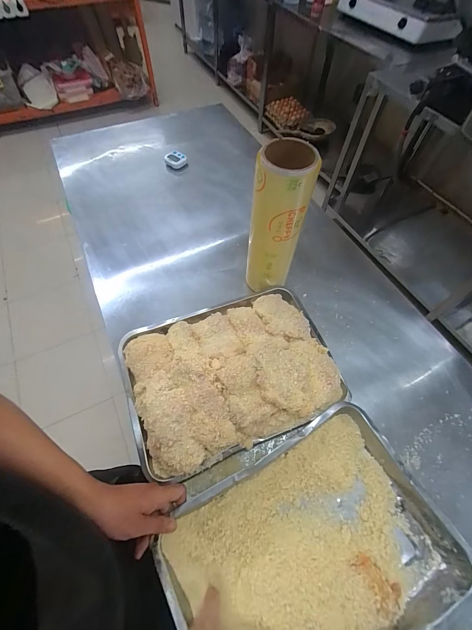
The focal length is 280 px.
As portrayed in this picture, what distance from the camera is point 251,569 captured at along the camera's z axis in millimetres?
401

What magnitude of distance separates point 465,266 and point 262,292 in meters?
1.384

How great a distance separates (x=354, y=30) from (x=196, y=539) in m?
2.492

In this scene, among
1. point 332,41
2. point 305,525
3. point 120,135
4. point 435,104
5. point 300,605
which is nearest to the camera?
point 300,605

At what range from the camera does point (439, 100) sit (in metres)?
1.123

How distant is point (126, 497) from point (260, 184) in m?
0.491

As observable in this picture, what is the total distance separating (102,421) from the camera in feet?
4.357

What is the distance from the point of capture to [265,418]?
43.8cm

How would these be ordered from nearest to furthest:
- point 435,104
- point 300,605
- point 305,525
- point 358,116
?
point 300,605, point 305,525, point 435,104, point 358,116

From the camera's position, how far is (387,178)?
2012 millimetres

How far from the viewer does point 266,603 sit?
370mm

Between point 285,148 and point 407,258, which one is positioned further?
point 407,258

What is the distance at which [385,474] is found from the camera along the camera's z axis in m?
0.460

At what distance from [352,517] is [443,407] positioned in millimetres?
278

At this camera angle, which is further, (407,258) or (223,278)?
(407,258)

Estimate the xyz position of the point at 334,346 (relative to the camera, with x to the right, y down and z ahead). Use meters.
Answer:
(0.216, 0.069, 0.609)

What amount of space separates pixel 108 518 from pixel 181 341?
27.6 centimetres

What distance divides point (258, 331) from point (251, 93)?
258.4 cm

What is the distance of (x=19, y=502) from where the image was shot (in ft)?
0.932

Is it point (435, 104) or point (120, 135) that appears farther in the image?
point (435, 104)

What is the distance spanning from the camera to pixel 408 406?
0.539 m

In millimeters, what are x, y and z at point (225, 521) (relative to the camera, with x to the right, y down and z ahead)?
(-17, 311, 417)

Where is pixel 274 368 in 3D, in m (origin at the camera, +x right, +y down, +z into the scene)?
(0.067, 0.091, 0.474)
